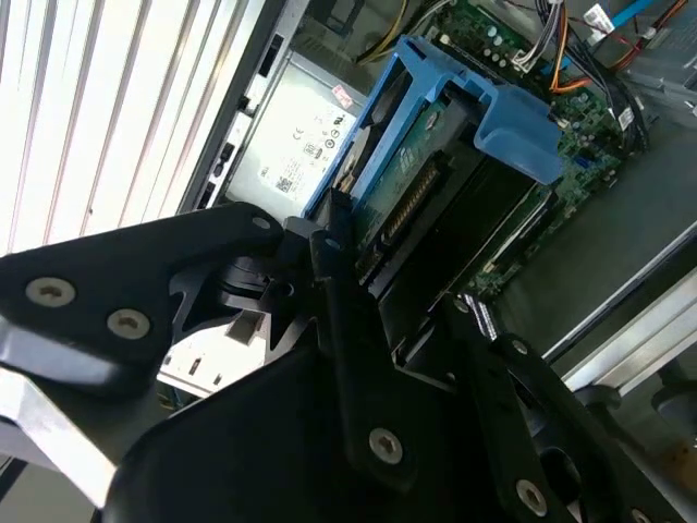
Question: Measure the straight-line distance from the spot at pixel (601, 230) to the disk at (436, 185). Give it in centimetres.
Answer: ~38.7 cm

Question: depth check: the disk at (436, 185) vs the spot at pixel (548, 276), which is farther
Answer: the spot at pixel (548, 276)

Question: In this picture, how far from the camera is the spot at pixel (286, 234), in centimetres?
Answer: ~11.6 cm

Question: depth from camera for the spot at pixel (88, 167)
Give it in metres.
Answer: ~0.495 m

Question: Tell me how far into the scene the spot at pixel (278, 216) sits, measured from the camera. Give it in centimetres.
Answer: ~33.7 cm

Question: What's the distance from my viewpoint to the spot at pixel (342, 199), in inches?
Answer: ~6.2 in

